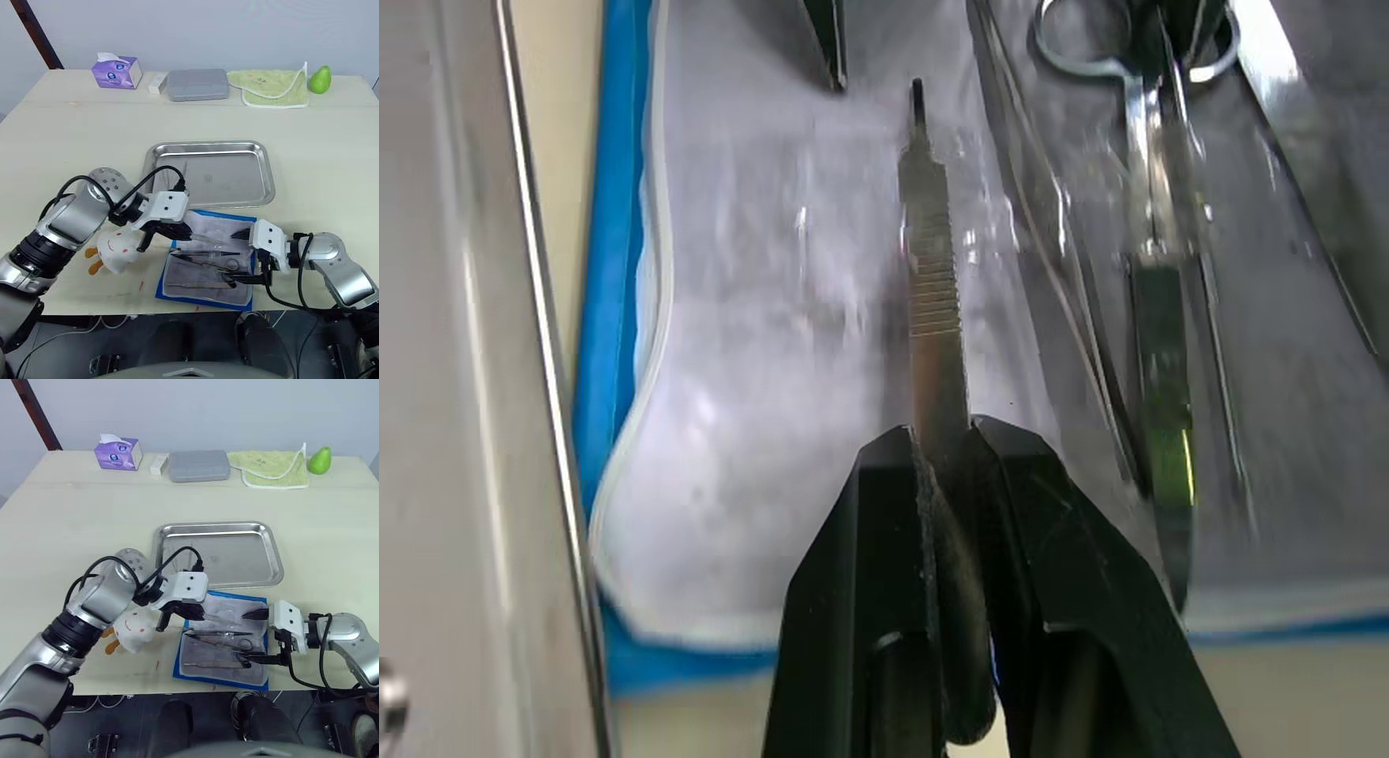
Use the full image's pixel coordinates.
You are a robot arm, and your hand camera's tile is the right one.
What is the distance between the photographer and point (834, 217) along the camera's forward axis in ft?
0.437

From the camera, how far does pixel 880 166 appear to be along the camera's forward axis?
13.7 cm

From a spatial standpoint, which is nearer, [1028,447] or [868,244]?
[1028,447]

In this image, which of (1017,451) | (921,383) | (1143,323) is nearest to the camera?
(1017,451)

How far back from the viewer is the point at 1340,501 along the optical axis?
118 mm

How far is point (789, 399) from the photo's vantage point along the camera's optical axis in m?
0.121

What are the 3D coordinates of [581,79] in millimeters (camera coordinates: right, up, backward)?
(-75, 74, -152)

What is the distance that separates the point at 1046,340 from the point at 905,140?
0.056 meters

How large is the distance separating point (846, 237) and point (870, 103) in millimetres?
37

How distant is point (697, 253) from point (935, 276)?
5.5cm

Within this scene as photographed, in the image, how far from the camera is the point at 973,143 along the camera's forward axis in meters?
0.139

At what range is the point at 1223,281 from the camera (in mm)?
130

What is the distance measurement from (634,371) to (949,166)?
0.079 meters

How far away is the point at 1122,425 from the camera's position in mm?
119

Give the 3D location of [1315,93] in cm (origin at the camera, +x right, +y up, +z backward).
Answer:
(9.4, 6.3, -13.6)

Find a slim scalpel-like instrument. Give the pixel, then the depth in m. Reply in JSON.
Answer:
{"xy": [927, 284], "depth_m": 0.105}

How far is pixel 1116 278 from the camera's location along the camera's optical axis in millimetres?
129

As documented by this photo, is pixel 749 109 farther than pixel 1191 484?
Yes
